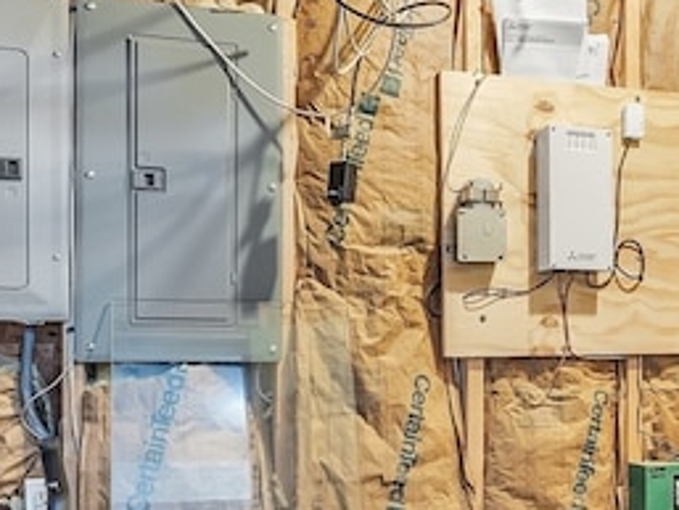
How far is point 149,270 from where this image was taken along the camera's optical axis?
1.76 metres

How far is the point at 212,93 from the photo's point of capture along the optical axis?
1.84 m

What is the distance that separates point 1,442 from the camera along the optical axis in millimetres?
1708

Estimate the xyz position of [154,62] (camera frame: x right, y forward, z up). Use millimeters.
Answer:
(-391, 1822, 402)

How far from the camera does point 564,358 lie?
1.98 m

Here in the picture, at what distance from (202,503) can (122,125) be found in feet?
2.73

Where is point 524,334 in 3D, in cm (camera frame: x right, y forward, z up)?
(46, 193, -20)

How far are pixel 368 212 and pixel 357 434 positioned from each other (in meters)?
0.52

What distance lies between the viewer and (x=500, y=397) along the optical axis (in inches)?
76.0

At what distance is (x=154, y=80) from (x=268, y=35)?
0.27 m

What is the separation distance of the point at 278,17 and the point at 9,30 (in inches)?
22.2

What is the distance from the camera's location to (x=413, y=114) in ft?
6.48

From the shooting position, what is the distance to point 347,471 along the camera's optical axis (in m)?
1.79

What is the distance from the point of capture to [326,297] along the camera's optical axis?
187 cm

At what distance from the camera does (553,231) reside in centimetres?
191

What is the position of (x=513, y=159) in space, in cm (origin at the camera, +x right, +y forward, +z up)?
(43, 199, 22)

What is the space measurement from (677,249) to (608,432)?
51 cm

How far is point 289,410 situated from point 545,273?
71 cm
